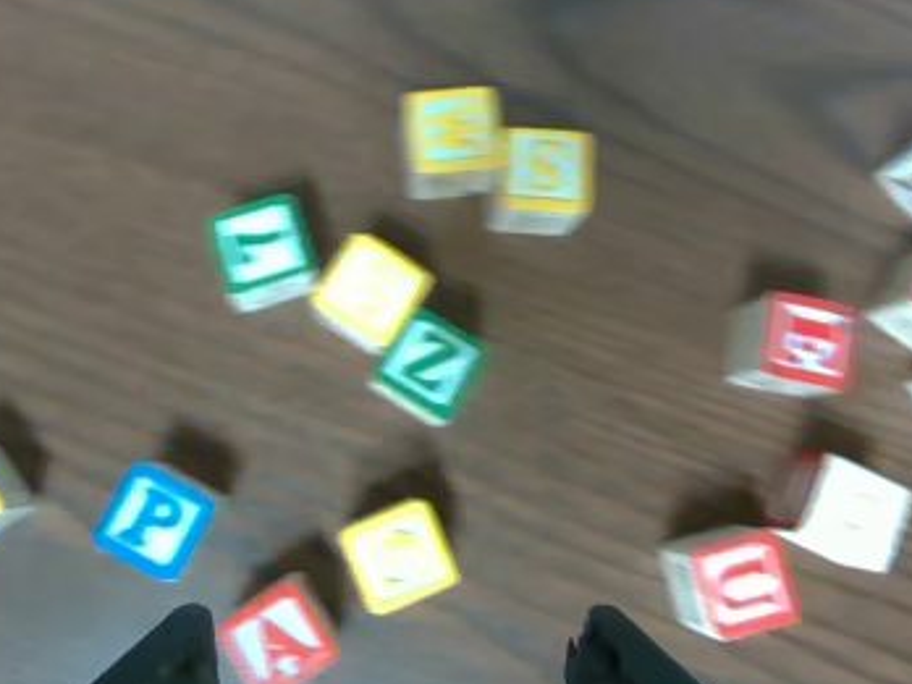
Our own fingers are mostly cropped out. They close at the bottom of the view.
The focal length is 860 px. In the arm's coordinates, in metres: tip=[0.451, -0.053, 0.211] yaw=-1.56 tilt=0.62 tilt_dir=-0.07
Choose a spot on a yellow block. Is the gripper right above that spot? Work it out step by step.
Yellow block: pixel (397, 551)
Going straight down, the gripper lands at: (351, 551)
Offset right in the picture ≈ 0.015 m
Offset up in the picture ≈ 0.001 m
Picture right, in the arm's axes = (cos(yaw), sin(yaw)) = (cos(-1.56), sin(-1.56)) = (0.011, -1.000)
Picture up, in the arm's axes = (-sin(yaw), cos(yaw)) = (1.000, 0.011)
Move = offset right · picture right + offset up · picture up = 0.015 · (0.011, -1.000) + 0.001 · (1.000, 0.011) = (0.001, -0.015) m
New position = tip + move = (0.451, -0.053) + (0.001, -0.015) = (0.452, -0.068) m
Length of the move = √(0.001² + (-0.015)²) = 0.015 m
Lined up (within 0.02 m)? 0.015 < 0.02, so yes
